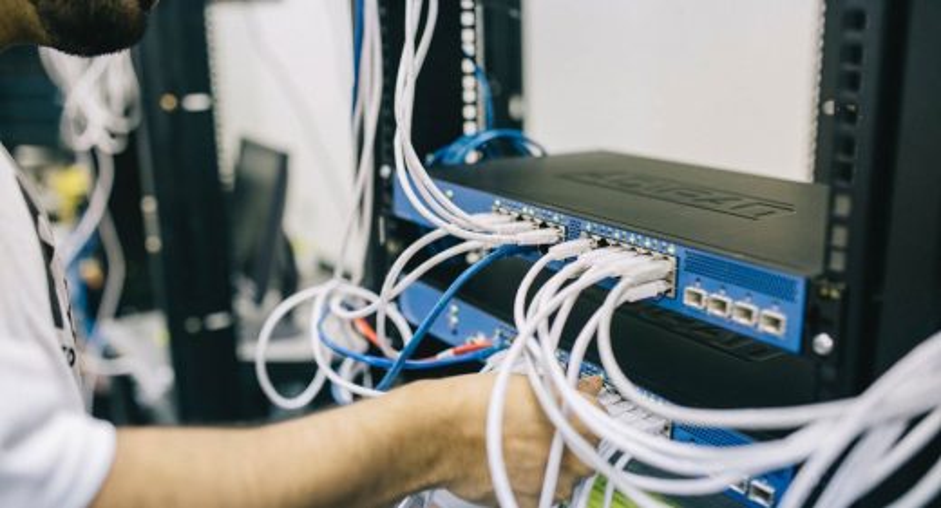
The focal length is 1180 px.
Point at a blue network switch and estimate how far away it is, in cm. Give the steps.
Position in the image: (693, 277)
Edge pixels: (397, 187), (802, 317)
Apparent size = sqrt((802 - 397)**2 + (317 - 187)**2) = 425 px
Actual size ~ 32.3 cm
Distance = focal length * actual size / apparent size = 1180 * 32.3 / 425 = 89.7 cm
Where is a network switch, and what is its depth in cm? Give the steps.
Position in the image: (672, 223)
Edge pixels: (397, 190), (820, 270)
Apparent size = sqrt((820 - 397)**2 + (270 - 190)**2) = 430 px
Actual size ~ 37.9 cm
Distance = focal length * actual size / apparent size = 1180 * 37.9 / 430 = 104.0 cm
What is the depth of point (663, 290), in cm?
95.2
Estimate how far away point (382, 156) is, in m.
1.340
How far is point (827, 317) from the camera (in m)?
0.827
